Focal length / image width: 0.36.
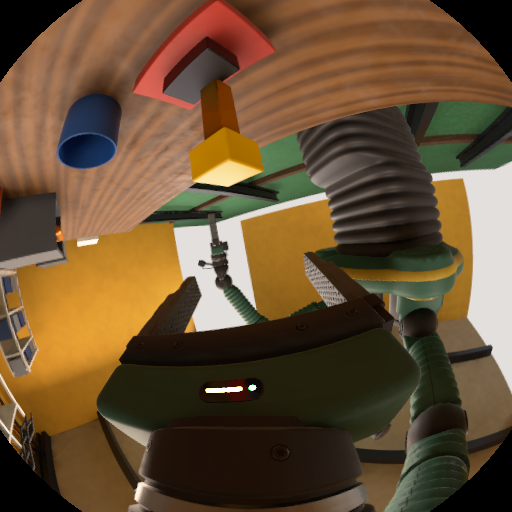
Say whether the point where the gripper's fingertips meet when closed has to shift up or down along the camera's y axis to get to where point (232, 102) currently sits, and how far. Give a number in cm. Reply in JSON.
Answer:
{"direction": "up", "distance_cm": 16.8}

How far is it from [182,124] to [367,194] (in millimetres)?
447

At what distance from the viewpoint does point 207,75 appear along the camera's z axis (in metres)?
0.113

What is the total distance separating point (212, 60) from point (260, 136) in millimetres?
273

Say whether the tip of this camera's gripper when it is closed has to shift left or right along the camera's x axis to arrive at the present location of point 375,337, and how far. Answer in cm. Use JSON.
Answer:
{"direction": "right", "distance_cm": 4.4}

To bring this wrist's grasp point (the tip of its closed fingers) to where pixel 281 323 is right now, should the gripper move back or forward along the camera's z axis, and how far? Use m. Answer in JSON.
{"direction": "back", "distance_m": 0.115}

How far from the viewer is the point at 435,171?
254.8 centimetres

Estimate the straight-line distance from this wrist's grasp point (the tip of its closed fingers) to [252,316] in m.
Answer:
0.590

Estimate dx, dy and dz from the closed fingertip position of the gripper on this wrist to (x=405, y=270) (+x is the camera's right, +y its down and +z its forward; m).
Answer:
(0.308, 0.010, 0.107)

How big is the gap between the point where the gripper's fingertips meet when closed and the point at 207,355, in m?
0.127

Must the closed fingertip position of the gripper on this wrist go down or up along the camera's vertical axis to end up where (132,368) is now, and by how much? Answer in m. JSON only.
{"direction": "down", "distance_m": 0.024}

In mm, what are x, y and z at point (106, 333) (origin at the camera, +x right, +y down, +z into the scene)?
(-3441, 1784, 3055)

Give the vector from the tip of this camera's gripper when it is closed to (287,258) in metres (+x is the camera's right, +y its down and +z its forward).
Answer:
(1.164, 0.072, 6.604)

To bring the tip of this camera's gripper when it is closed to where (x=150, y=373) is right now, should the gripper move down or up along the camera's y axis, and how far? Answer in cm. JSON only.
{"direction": "down", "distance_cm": 2.2}

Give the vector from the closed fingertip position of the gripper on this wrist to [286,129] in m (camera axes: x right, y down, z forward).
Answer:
(0.070, -0.288, 0.145)

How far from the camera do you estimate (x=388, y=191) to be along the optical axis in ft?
1.170

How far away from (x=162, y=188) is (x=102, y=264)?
4.216 m

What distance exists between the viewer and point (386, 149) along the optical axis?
0.352 m

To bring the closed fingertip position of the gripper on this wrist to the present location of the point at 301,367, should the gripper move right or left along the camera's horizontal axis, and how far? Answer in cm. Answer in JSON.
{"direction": "right", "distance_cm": 1.9}

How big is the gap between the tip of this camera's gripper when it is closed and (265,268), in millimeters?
7269
